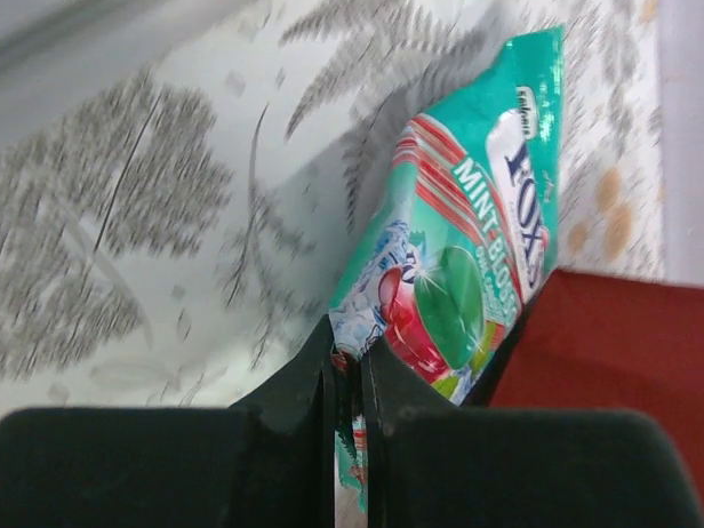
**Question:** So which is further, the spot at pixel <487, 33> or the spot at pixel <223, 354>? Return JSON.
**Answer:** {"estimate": "spot at pixel <487, 33>"}

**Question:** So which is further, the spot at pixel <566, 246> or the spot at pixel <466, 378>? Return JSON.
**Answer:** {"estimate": "spot at pixel <566, 246>"}

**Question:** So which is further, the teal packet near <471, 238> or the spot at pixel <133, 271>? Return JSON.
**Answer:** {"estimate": "teal packet near <471, 238>"}

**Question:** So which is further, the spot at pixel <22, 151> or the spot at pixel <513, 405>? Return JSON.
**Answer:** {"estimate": "spot at pixel <513, 405>"}

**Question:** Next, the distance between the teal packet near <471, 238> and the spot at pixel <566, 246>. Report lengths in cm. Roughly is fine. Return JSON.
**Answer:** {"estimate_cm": 13}

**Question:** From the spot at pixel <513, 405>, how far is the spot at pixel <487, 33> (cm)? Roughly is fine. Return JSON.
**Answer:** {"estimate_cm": 16}

